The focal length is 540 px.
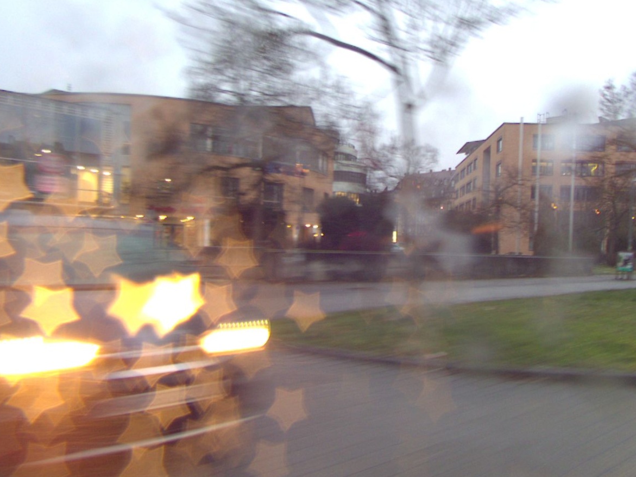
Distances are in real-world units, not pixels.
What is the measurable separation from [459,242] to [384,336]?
26187 millimetres

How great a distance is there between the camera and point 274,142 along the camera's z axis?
61.1 ft

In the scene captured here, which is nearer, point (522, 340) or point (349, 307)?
point (522, 340)

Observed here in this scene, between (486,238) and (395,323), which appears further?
(486,238)

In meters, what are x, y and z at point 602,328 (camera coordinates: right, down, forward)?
(4.63, 1.42, 8.69)

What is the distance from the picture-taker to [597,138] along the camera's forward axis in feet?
56.2

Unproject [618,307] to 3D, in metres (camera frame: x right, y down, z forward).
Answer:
(6.87, 1.51, 12.17)

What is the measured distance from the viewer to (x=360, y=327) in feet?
25.1

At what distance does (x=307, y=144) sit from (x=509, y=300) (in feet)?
36.6

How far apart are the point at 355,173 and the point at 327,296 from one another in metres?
9.61

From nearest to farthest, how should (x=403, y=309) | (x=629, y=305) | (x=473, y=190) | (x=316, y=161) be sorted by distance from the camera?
(x=403, y=309) → (x=629, y=305) → (x=316, y=161) → (x=473, y=190)

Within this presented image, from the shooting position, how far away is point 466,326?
792 cm

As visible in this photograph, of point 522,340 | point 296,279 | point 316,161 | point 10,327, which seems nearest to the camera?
point 10,327

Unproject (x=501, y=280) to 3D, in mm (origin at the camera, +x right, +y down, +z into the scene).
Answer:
(6408, 1419, 18637)

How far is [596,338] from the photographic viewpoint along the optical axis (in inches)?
301

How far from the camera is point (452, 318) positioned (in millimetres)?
9262

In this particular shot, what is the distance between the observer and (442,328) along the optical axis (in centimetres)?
766

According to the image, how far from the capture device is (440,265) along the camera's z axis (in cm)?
1910

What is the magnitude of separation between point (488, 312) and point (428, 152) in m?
18.3

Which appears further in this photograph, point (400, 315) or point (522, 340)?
point (400, 315)

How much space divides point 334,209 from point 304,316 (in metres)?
18.1

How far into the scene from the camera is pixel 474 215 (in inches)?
1167

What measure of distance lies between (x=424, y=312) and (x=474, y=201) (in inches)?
907
